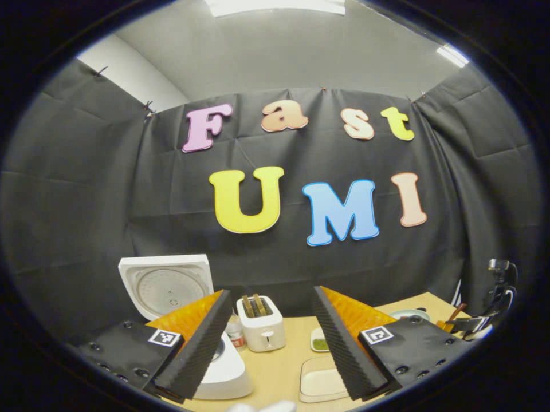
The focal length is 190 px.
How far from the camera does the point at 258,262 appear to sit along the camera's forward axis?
80.0 centimetres

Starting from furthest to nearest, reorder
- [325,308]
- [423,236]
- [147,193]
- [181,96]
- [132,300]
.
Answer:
[181,96] > [147,193] > [423,236] > [132,300] > [325,308]

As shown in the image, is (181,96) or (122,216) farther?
(181,96)

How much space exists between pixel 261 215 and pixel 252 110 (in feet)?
2.242

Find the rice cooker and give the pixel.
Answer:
(228, 377)

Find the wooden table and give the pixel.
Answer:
(281, 366)

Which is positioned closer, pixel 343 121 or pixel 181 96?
pixel 343 121

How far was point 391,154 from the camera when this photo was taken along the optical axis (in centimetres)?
80.0

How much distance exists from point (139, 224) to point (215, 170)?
558mm

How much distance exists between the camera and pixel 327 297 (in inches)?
4.85

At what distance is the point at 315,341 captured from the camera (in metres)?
0.460

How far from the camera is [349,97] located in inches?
33.95

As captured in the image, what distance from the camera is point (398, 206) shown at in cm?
76.2

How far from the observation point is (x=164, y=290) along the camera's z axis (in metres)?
0.385

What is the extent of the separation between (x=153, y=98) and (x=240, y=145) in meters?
1.711

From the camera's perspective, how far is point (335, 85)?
72.56 inches

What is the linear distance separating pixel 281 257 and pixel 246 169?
500 millimetres

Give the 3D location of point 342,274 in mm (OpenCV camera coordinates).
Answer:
(317, 365, 760)

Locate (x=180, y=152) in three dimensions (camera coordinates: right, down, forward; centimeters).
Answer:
(-53.1, -34.4, 88.9)
